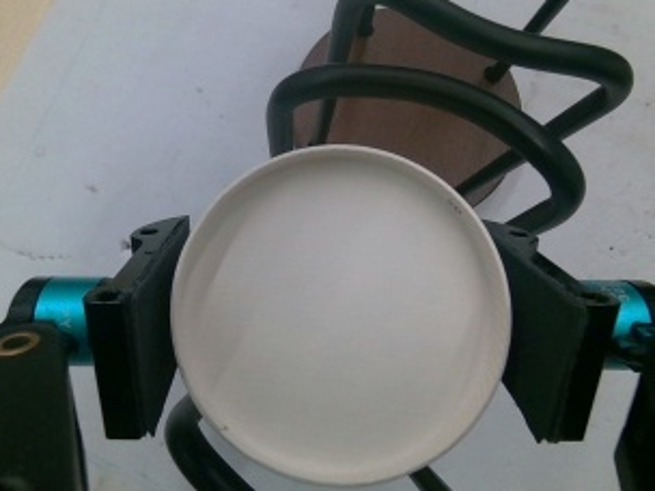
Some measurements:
- how much further back is the point at 352,138 compared to the point at 462,289
- 5.6 inches
- Give the depth of the white cup near 341,311 relative to the camera.
- 2.8 inches
- How far is the point at 171,11 from where the picture was taken?
- 9.1 inches
- Find the distance between the point at 171,164 and the camera.
- 8.6 inches
